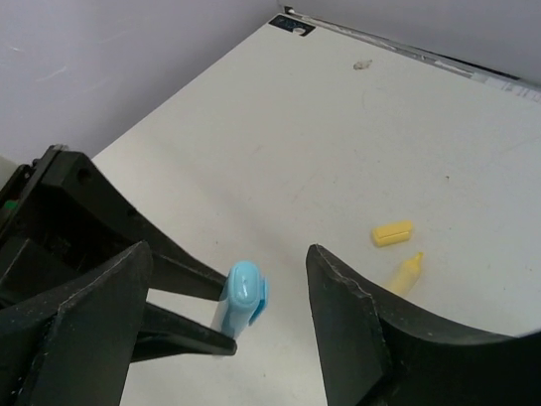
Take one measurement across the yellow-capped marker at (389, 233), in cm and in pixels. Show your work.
True size: about 4.6 cm
Edge pixels: (372, 238), (412, 228)
Apparent size = sqrt((412 - 372)^2 + (238 - 228)^2) = 41 px
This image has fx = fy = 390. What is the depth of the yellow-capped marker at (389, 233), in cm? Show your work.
Depth = focal length * true size / apparent size = 390 * 4.6 / 41 = 43.8 cm
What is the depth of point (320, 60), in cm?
69.2
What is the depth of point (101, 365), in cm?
10.0
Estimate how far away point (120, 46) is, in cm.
69.9
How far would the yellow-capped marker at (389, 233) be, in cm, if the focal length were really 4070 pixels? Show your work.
Depth = focal length * true size / apparent size = 4070 * 4.6 / 41 = 456.6 cm
